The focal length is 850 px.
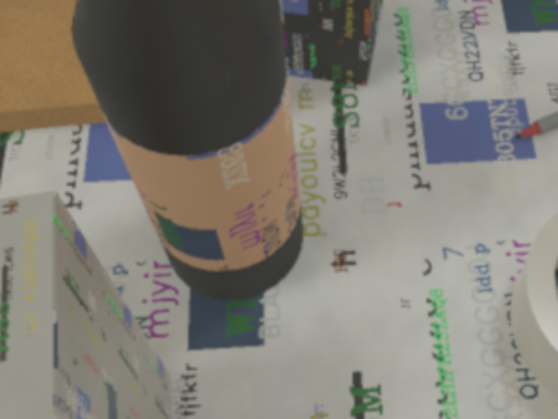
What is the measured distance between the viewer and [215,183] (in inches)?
13.80

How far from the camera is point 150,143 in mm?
326

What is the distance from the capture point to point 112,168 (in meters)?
0.51

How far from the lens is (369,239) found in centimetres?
47.3

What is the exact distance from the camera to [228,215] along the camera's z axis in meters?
0.38

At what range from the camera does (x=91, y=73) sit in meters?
0.30

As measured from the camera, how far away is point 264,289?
0.46 metres

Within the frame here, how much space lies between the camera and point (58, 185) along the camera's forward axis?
0.50 metres

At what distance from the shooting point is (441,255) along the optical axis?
0.47 metres
